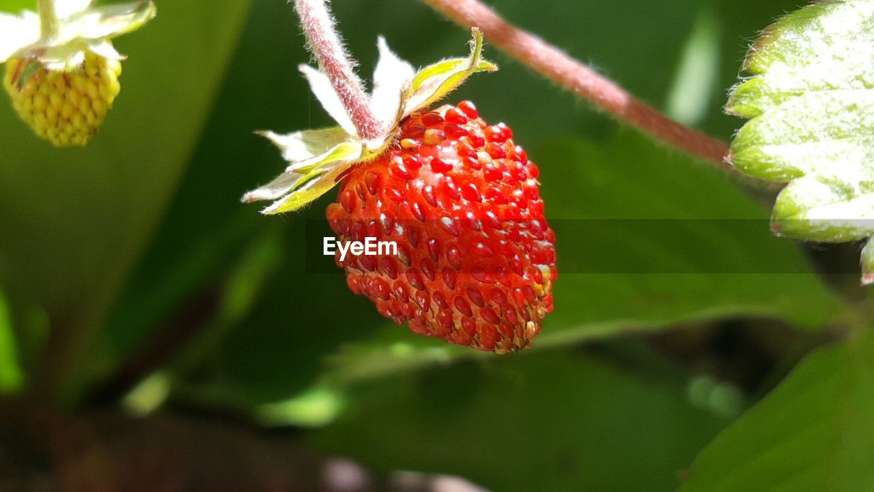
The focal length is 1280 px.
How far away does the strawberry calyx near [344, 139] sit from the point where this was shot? 7.0 cm
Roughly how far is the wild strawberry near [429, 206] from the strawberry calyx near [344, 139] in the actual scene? 0.6 cm
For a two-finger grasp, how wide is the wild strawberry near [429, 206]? 1.1 cm
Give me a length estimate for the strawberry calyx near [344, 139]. 1.6 cm
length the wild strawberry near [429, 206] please 1.9 cm
